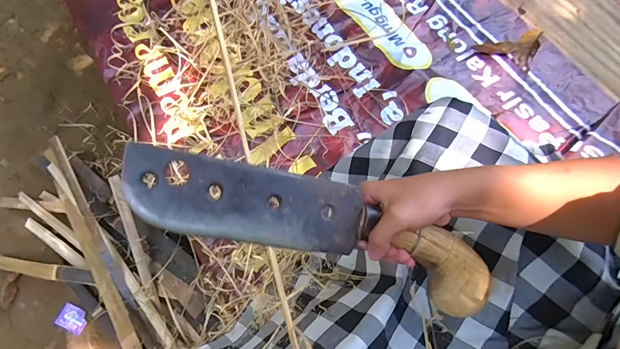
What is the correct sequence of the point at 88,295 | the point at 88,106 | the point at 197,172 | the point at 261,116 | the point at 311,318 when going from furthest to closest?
the point at 88,106 > the point at 88,295 > the point at 261,116 > the point at 311,318 > the point at 197,172

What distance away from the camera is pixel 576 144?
2.064 feet

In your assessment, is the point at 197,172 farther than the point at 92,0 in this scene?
No

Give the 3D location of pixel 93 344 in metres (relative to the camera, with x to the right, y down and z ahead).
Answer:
(-0.584, 0.458, 0.917)

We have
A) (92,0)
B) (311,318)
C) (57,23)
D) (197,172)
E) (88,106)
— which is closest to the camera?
(197,172)

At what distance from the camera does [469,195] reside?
0.323 metres

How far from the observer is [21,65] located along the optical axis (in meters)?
1.240

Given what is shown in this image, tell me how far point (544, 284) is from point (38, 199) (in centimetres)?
126.8

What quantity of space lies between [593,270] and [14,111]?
1.571 metres

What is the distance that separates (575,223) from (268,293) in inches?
16.08

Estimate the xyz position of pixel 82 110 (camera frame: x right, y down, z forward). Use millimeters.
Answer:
(-784, -219, 1169)

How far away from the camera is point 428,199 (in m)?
0.315

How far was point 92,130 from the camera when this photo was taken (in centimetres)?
114.2

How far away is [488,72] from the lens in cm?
72.6

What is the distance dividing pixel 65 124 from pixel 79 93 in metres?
0.131

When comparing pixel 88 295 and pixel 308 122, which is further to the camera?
pixel 88 295

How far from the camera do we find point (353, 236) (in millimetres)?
332

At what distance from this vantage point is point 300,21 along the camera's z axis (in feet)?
2.540

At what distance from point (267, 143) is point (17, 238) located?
888mm

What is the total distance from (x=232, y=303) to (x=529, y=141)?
2.007 feet

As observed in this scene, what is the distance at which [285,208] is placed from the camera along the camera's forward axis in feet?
1.026

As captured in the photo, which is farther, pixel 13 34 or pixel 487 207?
pixel 13 34

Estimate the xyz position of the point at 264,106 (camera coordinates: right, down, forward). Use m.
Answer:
(-0.090, -0.135, 0.672)
